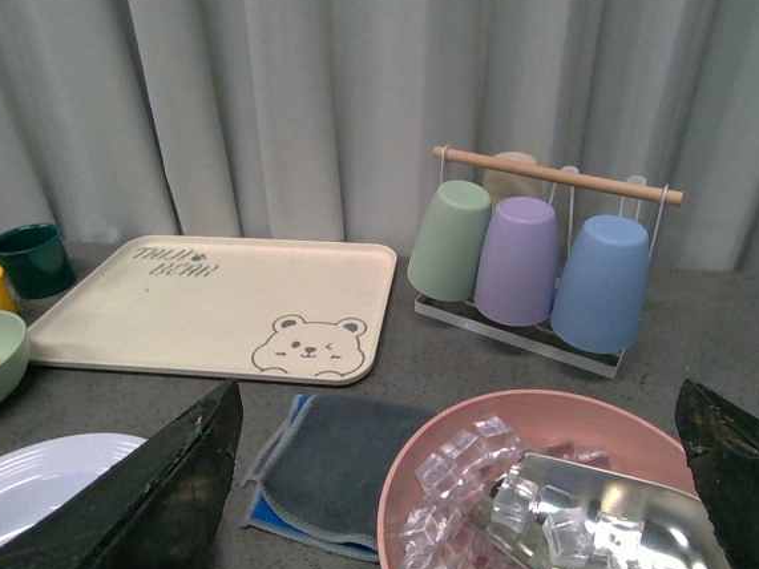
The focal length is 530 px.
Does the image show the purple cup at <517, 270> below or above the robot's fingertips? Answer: The purple cup at <517, 270> appears above the robot's fingertips in the image.
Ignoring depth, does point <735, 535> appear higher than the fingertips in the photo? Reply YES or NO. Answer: NO.
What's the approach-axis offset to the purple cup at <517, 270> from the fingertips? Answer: 0.339 m from the fingertips.
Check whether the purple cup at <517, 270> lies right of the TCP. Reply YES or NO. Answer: YES
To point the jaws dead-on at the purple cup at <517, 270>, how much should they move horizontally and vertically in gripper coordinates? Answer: You'd move 0.092 m to the right and 0.167 m down.
